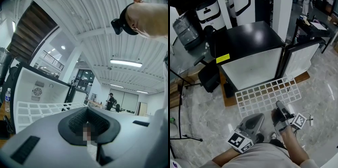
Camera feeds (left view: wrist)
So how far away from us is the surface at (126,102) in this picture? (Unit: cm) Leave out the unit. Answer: 414.3
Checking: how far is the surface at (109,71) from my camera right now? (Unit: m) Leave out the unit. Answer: 2.833
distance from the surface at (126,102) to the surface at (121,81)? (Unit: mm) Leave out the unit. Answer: 2635
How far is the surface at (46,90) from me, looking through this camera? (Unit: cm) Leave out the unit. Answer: 46.9
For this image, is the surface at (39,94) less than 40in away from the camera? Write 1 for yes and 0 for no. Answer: 1
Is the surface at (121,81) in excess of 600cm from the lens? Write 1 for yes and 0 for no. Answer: 0
